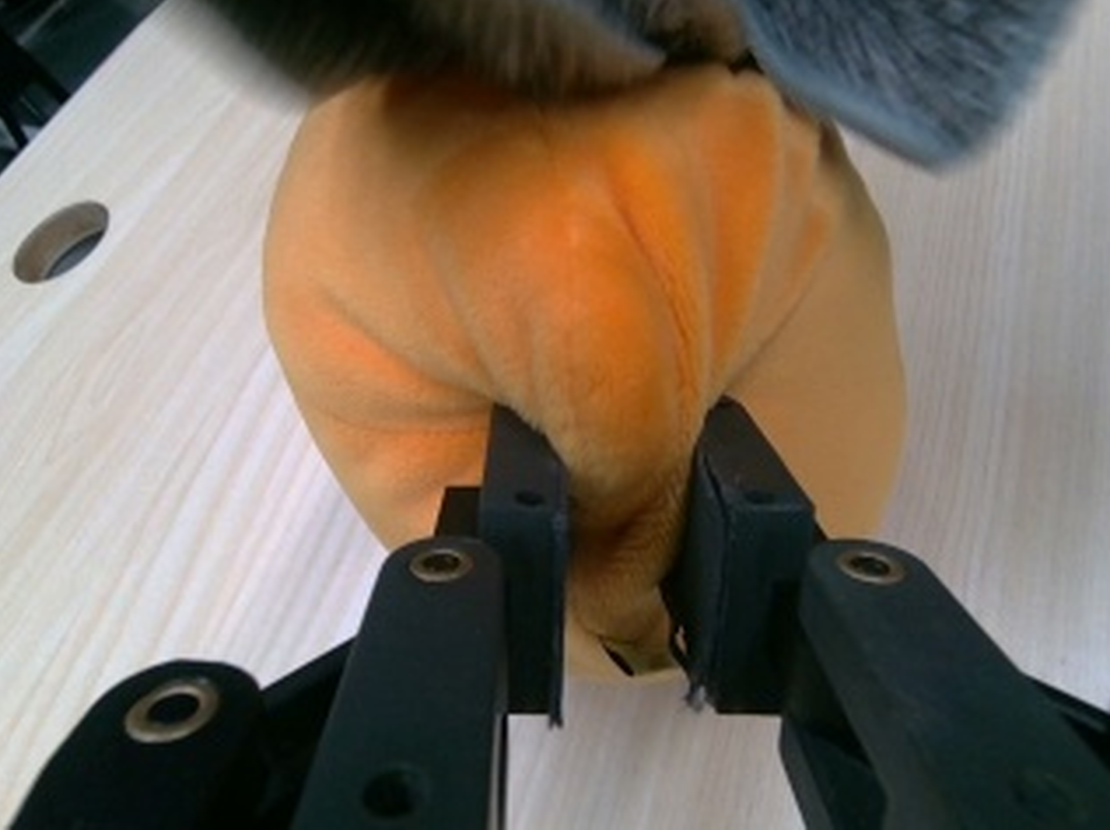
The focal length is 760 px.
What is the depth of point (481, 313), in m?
0.080
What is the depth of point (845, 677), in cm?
6.3
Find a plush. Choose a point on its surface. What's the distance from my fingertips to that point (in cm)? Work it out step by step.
Where the fingertips would meet: pixel (611, 460), depth ≈ 11.4 cm
Plush: pixel (600, 260), depth ≈ 7.6 cm
Forward = object depth - fingertip depth = 7.6 - 11.4 = -3.8 cm
Right of the fingertips ≈ -0.4 cm
Down from the fingertips ≈ -2.2 cm
Total distance = √(forward² + right² + down²) = √((-3.8)² + (-0.4)² + (-2.2)²) = 4.4 cm
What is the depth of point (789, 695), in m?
0.078
